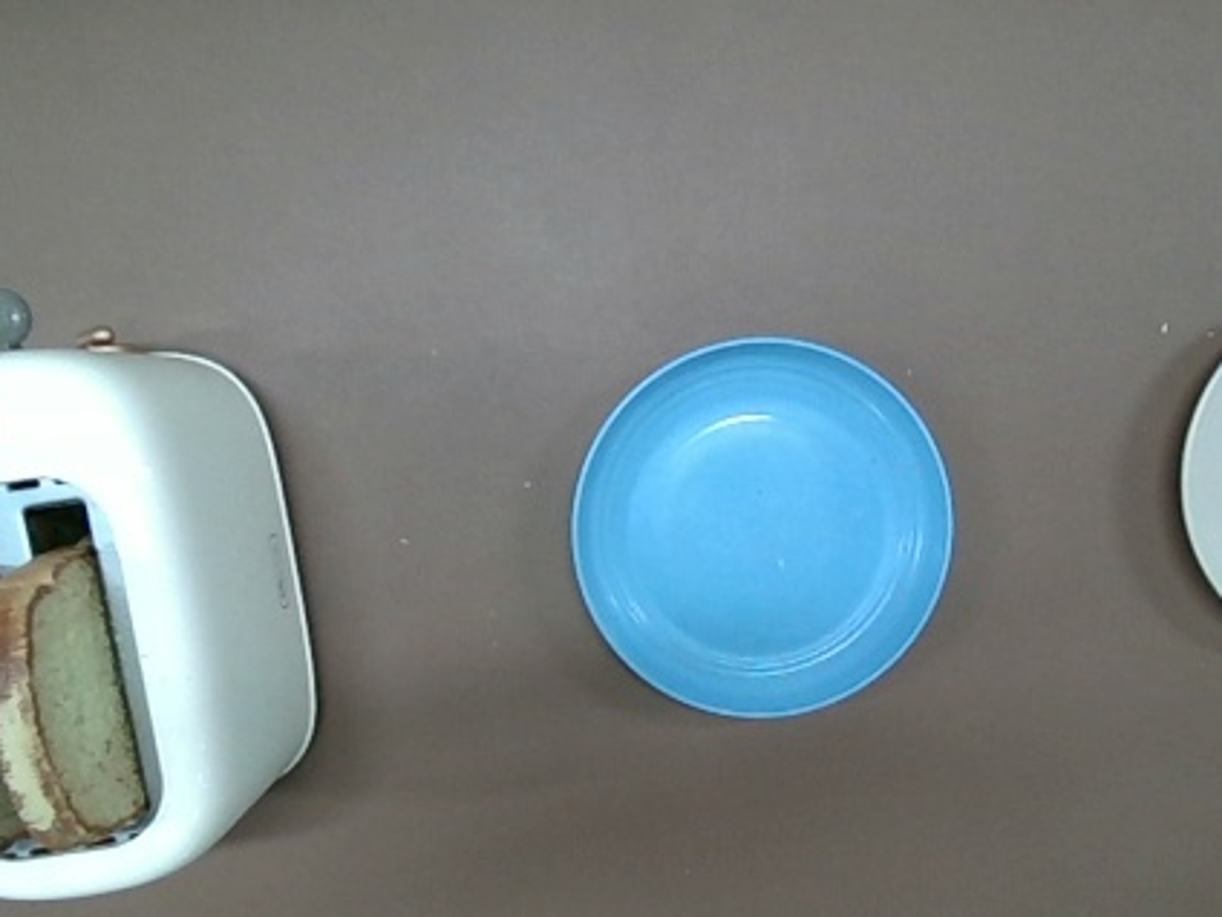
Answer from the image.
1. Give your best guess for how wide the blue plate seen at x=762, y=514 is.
19.8 centimetres.
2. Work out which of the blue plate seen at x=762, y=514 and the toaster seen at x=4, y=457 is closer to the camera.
The toaster.
